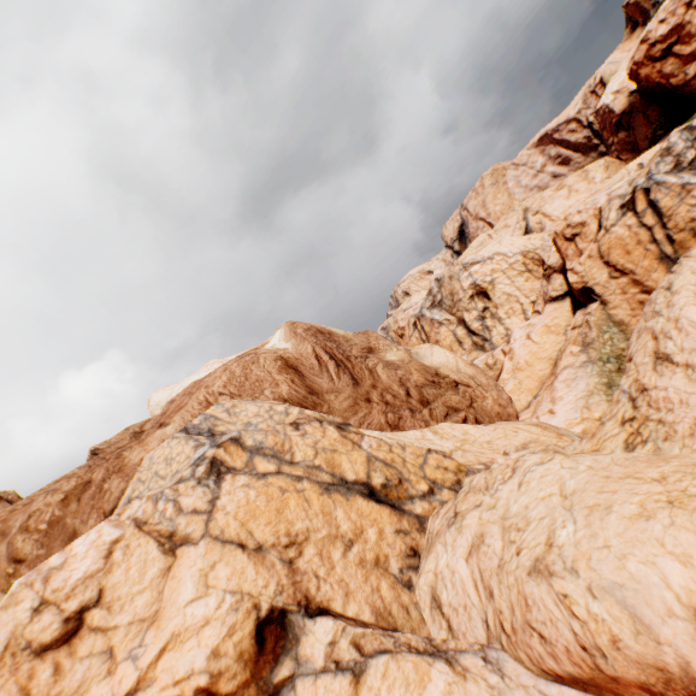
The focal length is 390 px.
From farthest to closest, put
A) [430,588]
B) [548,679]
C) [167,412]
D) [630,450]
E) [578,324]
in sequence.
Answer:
[578,324]
[167,412]
[430,588]
[630,450]
[548,679]

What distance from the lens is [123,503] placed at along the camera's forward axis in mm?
9391

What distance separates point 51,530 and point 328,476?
411 inches

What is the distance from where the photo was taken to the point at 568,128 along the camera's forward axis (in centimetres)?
7154

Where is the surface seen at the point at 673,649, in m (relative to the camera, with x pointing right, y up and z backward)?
(3.19, -2.95, -3.73)

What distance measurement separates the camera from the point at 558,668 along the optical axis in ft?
15.3

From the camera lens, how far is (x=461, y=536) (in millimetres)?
6998

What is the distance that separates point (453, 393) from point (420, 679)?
49.4 feet

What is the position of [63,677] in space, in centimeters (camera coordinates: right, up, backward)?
(-405, -469, -564)

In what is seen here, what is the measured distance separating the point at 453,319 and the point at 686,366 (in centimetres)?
3610

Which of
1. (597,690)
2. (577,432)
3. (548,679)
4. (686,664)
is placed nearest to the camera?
(686,664)

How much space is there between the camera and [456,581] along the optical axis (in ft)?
21.8

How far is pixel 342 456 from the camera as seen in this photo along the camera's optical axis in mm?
9744

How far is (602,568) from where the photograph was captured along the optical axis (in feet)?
14.2

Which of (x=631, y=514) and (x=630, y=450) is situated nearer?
(x=631, y=514)

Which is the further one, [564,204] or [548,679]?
[564,204]

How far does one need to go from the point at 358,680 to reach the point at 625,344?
2204 cm

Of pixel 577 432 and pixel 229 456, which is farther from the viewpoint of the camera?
pixel 577 432

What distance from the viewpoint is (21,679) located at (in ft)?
18.0

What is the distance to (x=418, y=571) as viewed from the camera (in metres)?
7.88

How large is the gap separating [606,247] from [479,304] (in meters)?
18.5

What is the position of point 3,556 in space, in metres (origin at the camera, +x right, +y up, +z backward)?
(-10.88, -6.59, -12.50)

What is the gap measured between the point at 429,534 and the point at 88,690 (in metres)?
6.20
